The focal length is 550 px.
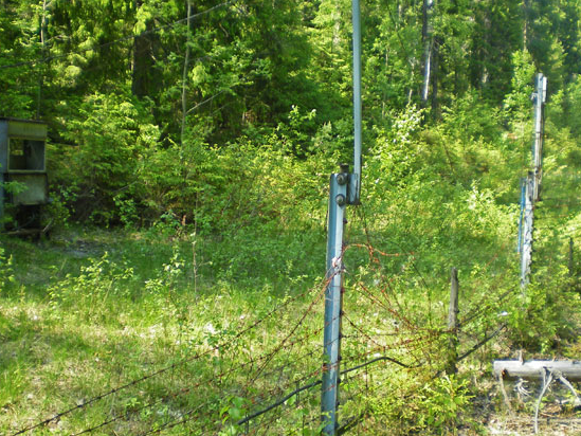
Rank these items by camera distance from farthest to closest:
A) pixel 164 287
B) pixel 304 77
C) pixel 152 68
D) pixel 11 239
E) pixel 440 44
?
pixel 440 44, pixel 304 77, pixel 152 68, pixel 11 239, pixel 164 287

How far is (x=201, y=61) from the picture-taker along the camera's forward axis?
1445cm

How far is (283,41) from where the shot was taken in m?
16.8

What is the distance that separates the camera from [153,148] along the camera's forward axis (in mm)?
13143

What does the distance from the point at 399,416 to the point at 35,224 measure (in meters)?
9.42

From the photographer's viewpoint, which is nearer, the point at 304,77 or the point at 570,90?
the point at 304,77

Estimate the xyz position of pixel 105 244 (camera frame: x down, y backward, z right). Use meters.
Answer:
(0.57, -11.79, -3.90)

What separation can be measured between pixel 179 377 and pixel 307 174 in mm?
9174

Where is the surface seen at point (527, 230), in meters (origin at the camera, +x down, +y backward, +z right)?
(0.15, -6.51, 2.86)

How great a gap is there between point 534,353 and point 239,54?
1177 cm

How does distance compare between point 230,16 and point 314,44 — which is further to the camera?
point 314,44

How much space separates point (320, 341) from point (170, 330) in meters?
1.80

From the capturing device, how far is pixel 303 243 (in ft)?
35.5

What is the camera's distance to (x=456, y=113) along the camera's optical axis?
24420mm

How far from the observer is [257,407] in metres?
4.93

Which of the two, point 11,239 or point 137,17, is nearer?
point 11,239

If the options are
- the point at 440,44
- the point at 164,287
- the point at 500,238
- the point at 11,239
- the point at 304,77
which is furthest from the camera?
the point at 440,44

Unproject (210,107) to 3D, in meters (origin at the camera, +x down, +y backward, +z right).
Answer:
(-3.19, -16.03, -2.31)

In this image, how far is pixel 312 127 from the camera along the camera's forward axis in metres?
20.7

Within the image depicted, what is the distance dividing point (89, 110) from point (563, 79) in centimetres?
3399

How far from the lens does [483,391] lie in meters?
5.68

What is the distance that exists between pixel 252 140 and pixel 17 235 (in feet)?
23.9

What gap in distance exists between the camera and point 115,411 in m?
5.00
